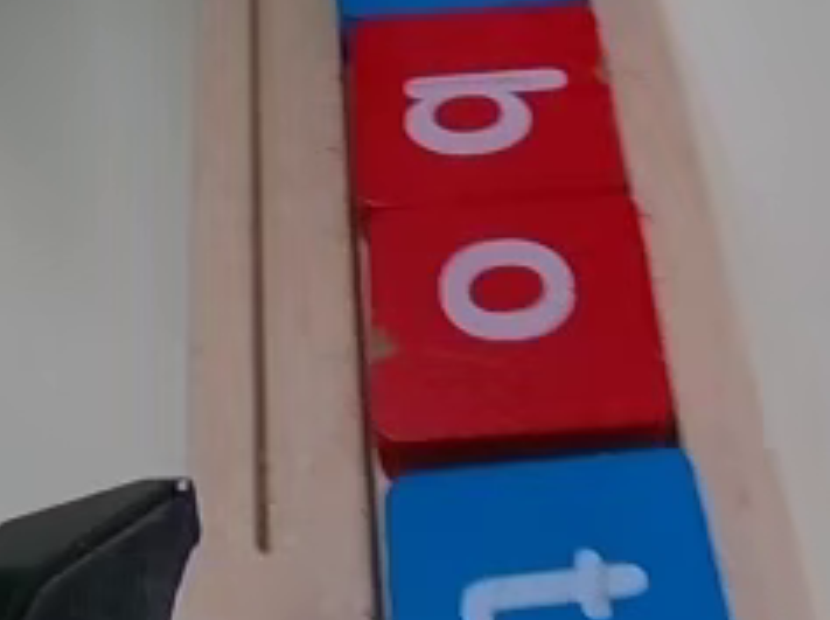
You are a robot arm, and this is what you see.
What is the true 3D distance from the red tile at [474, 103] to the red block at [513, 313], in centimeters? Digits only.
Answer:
3.1
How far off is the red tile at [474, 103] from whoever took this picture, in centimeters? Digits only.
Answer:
16.9
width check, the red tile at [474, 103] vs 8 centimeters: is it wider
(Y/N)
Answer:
N.
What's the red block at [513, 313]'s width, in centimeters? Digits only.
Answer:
3.2
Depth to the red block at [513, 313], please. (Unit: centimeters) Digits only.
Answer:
15.4
